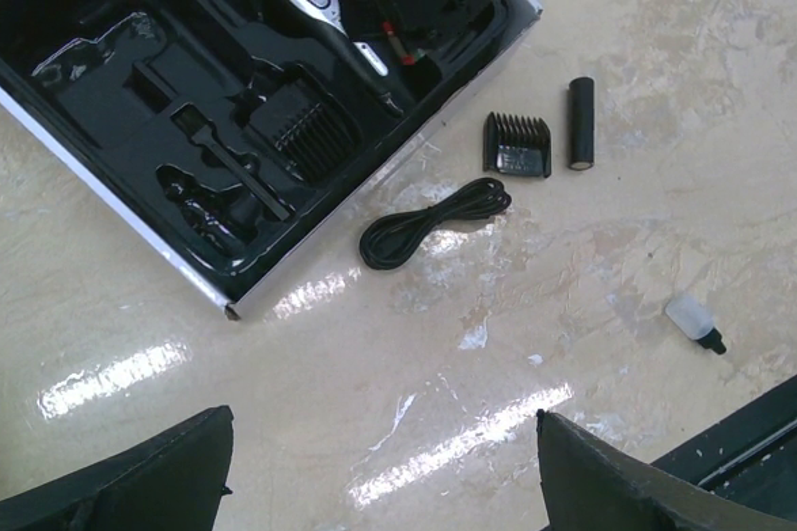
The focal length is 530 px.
For a loop over y counting up from 0 in top-left-origin pixel coordinates, which is reached first, the black cap at x=709, y=340 or the black insert?
1. the black cap 2. the black insert
2. the black insert
If the photo is flipped horizontally, on which side of the black cap at x=709, y=340 would the black cylinder at x=581, y=122 appear: left or right?
1. right 2. left
1. right
Dragging the mouse pointer from the black insert to the black cap at x=709, y=340 in this image, which way would it move, left or right?
1. left 2. right
2. right
A pointer held at the black cylinder at x=581, y=122 should indicate the black insert. Which way in the image does it aim horizontally, right or left?
1. left 2. right
1. left
